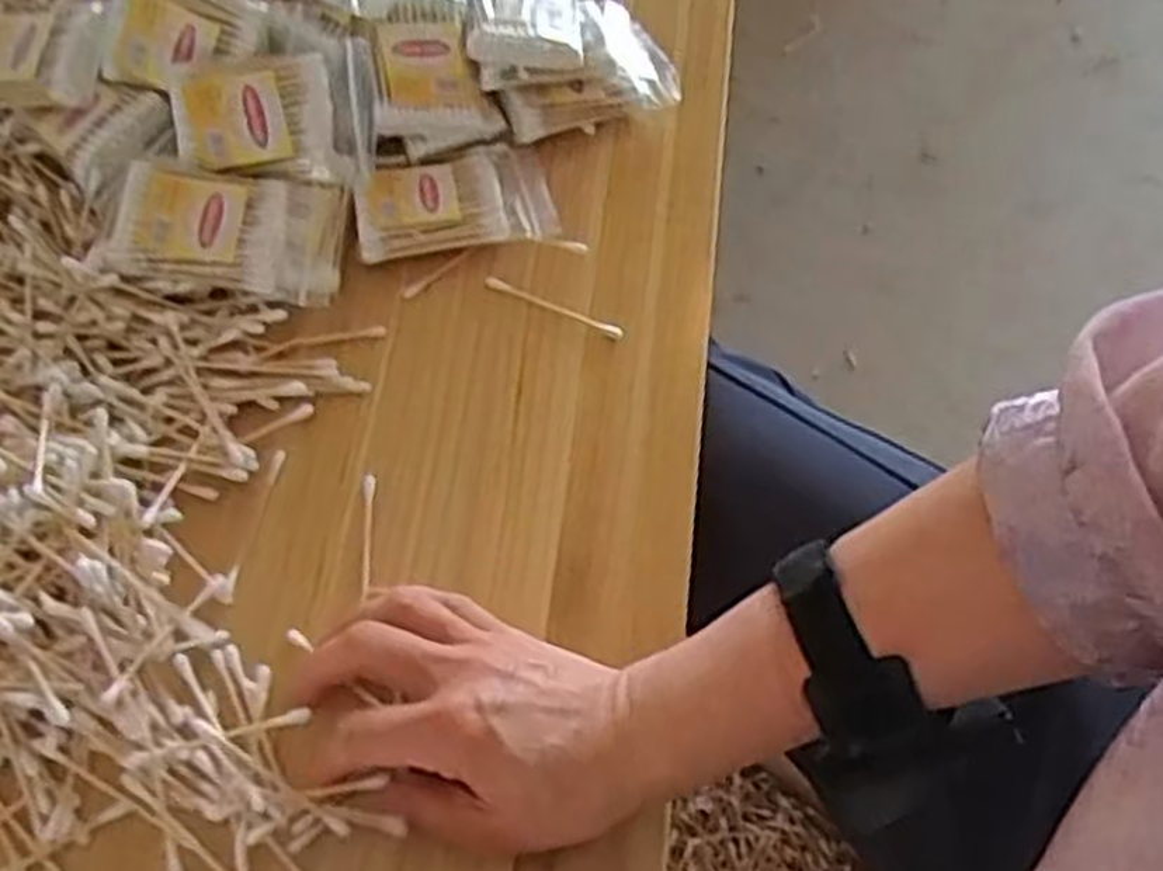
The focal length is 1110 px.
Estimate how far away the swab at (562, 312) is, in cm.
55.2
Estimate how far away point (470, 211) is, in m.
0.552
